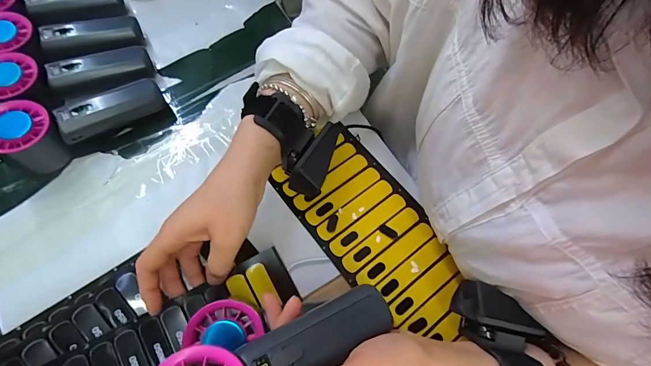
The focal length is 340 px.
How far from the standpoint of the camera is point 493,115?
8.71 inches

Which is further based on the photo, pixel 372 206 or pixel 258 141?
pixel 372 206

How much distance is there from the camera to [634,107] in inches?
6.02

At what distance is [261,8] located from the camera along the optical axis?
0.46 metres

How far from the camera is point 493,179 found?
0.23m

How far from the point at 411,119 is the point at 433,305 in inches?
7.25

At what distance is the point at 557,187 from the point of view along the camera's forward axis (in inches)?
7.79

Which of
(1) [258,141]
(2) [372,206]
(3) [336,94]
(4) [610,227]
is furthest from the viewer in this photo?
(2) [372,206]

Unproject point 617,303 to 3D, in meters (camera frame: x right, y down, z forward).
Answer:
(0.152, 0.063, 0.178)

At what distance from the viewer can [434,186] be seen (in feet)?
0.90

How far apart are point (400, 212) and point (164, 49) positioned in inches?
13.39

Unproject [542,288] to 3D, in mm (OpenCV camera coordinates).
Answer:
(133, 65, 210)

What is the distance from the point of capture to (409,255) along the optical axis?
32.7 cm

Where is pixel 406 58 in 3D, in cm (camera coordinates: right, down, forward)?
(7.2, -11.1, 30.3)

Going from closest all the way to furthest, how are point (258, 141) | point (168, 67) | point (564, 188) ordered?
point (564, 188), point (258, 141), point (168, 67)

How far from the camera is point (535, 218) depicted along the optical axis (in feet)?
0.68

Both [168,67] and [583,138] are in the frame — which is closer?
[583,138]

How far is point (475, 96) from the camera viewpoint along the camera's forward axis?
0.23 m

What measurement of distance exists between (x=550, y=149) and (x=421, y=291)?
17.7 centimetres

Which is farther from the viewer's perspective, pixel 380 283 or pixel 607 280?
pixel 380 283

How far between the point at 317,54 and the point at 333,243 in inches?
6.82

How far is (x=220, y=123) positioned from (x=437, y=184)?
0.810 feet

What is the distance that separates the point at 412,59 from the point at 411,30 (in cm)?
3.1
